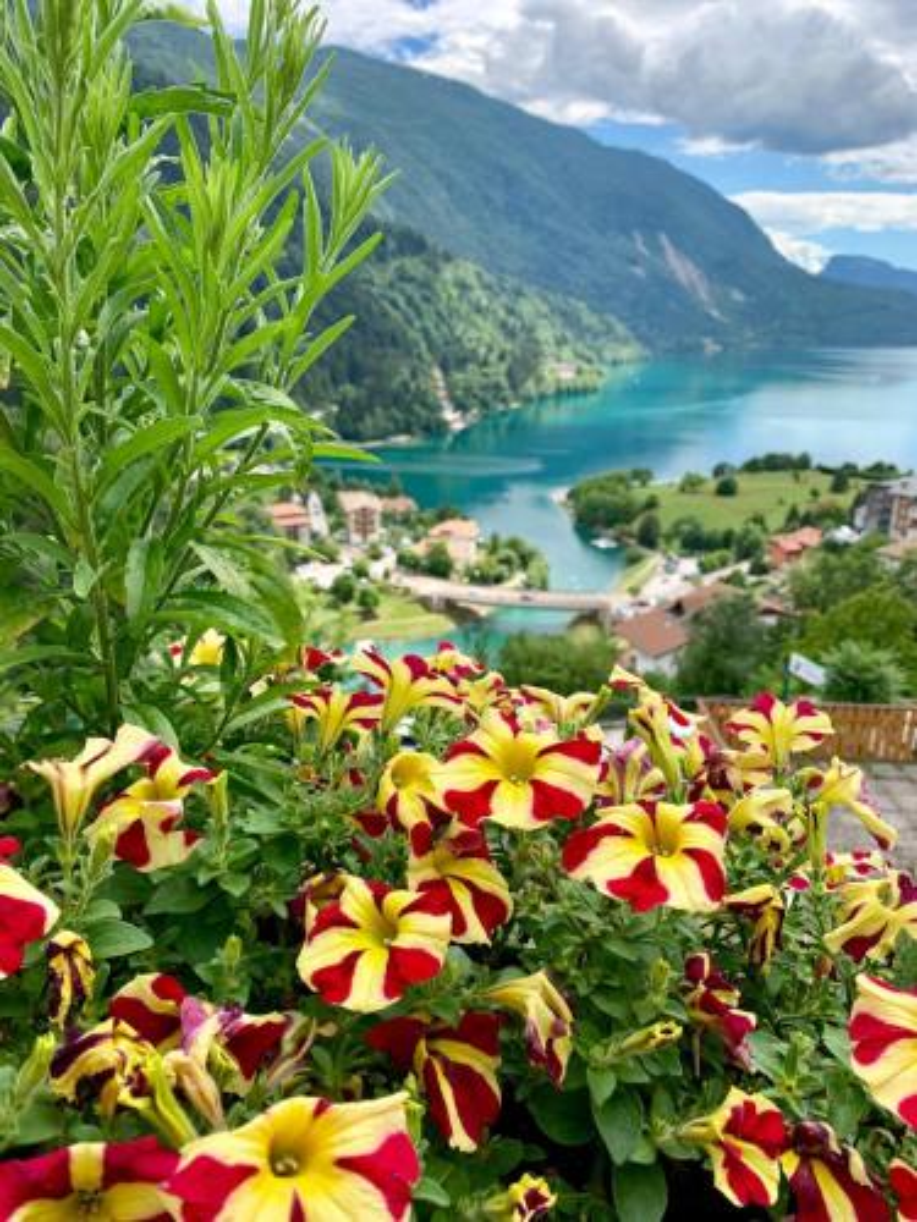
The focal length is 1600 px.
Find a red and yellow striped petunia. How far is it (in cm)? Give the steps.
Position in the image: (519, 775)
Edge pixels: (438, 778), (597, 773)
Apparent span = √((597 − 438)² + (778 − 773)²) = 159 px
Physical span ≈ 6.5 cm
Depth = focal length × physical span ÷ apparent span = 1600 × 6.5 ÷ 159 = 65.4 cm
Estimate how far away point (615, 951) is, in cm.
65.1
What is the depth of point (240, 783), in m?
0.659
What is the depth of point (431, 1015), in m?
0.649
